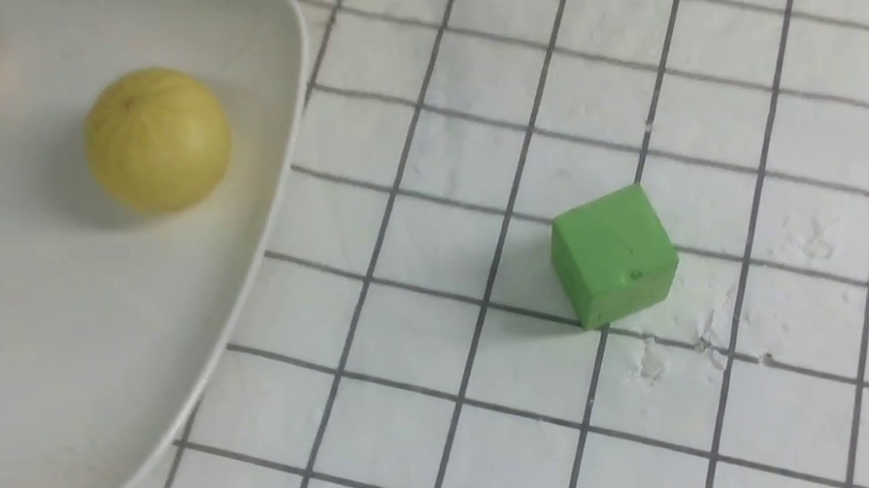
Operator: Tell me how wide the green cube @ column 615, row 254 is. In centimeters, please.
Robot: 4.4 cm
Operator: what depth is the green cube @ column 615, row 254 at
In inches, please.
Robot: 12.5 in
